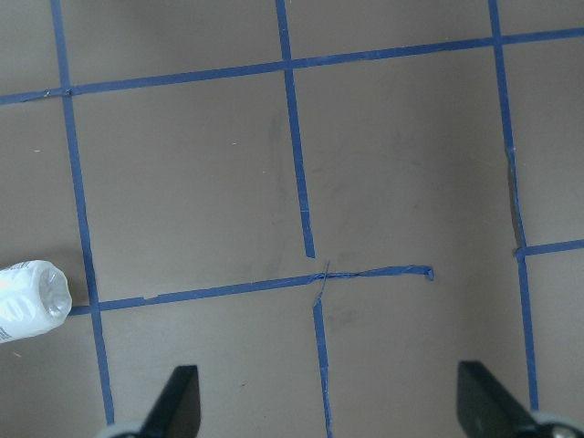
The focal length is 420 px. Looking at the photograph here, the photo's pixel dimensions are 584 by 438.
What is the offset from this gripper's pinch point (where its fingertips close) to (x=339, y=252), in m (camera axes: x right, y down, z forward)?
(0.040, -0.022, 0.317)

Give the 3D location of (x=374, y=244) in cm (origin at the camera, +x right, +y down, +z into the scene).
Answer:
(9.2, 2.7, 47.8)

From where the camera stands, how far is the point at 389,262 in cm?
48.0

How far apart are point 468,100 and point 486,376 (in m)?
0.41

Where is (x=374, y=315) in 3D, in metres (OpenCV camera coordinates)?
(0.093, 0.108, 0.483)

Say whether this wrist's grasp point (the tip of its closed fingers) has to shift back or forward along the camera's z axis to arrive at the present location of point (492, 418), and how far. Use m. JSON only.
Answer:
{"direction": "back", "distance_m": 0.042}

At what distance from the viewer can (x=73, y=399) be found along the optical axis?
18.72 inches

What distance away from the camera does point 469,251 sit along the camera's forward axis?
18.99 inches

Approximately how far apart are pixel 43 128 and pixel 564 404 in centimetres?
67.2

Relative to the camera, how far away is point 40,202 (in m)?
0.46

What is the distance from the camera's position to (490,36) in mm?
471

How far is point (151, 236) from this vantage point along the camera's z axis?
1.539 feet

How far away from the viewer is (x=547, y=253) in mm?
486

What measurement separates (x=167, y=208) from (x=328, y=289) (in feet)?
0.66

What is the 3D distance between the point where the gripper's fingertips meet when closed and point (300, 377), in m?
0.34

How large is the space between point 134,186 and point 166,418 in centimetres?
39.0

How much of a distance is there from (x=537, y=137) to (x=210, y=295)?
409 millimetres

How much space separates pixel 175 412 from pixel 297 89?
402mm

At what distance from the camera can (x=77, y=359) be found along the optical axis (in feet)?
1.55

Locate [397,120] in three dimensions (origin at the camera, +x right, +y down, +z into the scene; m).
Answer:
(0.116, -0.111, 0.471)

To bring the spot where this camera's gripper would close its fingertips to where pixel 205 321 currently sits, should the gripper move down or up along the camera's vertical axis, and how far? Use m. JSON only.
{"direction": "down", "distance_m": 0.056}

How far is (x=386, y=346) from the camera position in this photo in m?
0.48
